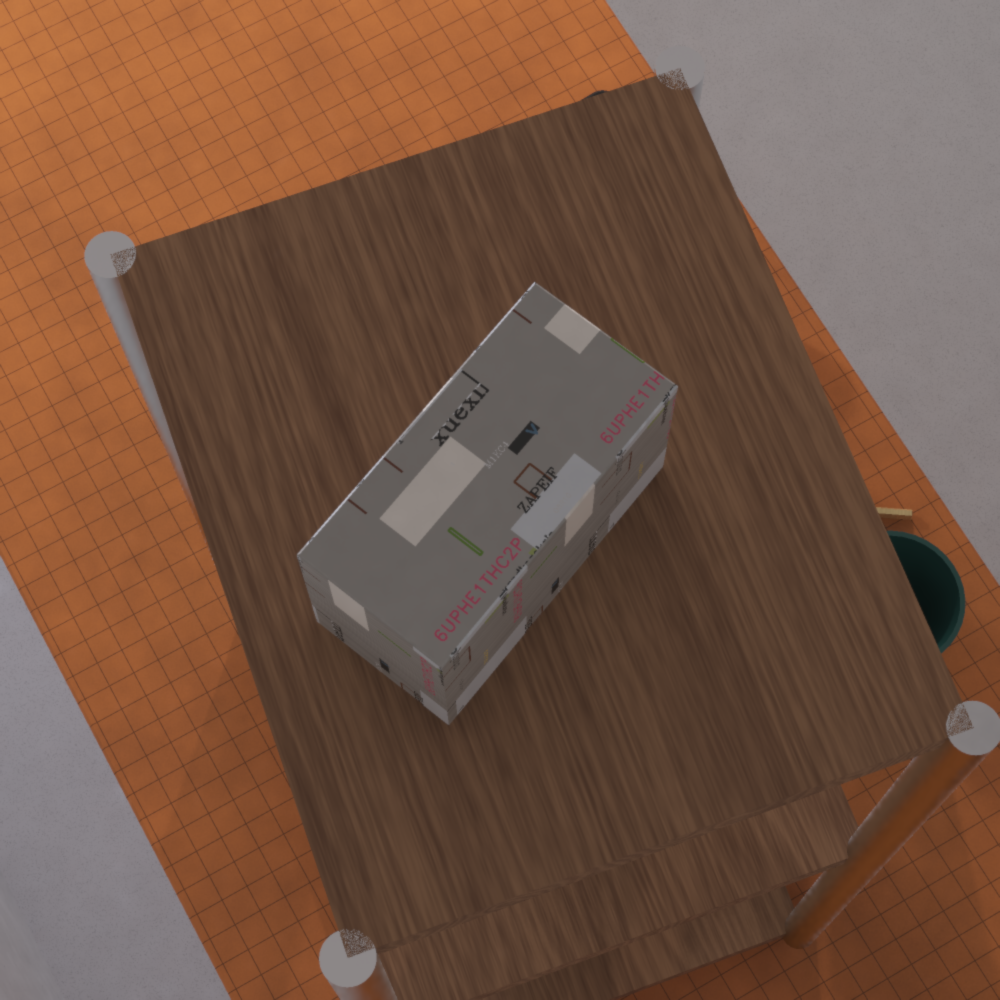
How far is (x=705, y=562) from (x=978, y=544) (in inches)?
51.25

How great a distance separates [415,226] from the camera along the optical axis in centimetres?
84.6

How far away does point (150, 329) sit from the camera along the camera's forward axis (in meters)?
0.833

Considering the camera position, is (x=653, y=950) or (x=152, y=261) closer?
(x=152, y=261)

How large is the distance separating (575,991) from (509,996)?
3.7 centimetres

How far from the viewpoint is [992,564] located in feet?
6.703

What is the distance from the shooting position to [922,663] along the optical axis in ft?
2.588

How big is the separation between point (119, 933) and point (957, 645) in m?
0.916

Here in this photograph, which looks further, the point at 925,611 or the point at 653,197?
the point at 925,611

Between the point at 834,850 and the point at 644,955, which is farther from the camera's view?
the point at 644,955

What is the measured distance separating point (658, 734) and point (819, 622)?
0.236ft

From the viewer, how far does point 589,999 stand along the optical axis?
1.234 meters

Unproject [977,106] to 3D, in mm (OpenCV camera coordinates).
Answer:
(477, -393, 2199)

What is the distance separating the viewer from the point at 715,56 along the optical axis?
7.282ft

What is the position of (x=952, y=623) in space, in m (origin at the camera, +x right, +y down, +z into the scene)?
(0.254, 0.069, 1.237)

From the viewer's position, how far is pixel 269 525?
2.648 feet

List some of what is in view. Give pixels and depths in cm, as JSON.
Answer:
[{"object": "box", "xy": [489, 502], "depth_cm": 72.4}]

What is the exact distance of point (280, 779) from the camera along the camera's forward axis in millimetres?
1293
